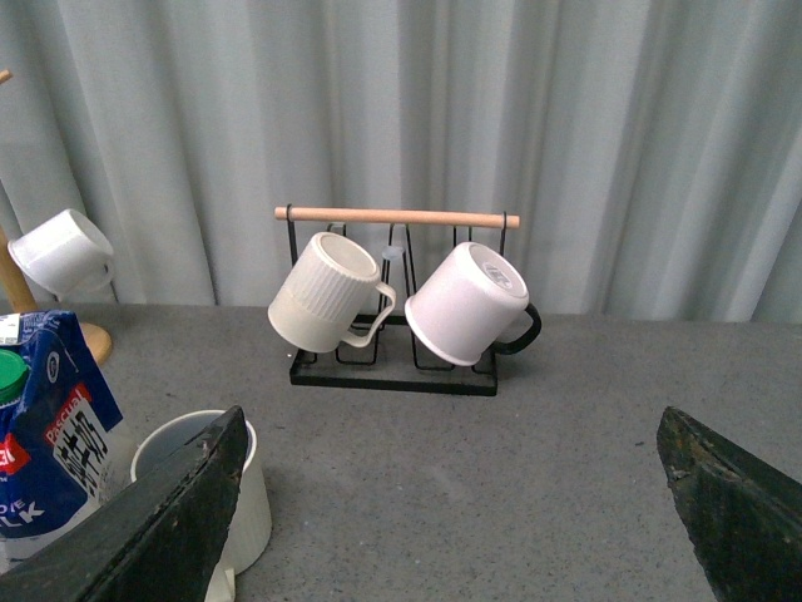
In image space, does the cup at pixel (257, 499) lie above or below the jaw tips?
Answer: below
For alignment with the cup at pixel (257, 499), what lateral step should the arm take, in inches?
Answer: 4.4 to the left
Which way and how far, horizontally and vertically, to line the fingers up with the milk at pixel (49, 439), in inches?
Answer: 7.6 to the left; 4.7 down
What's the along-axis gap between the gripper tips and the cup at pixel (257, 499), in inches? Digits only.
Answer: 6.5
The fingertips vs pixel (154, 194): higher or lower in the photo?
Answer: lower
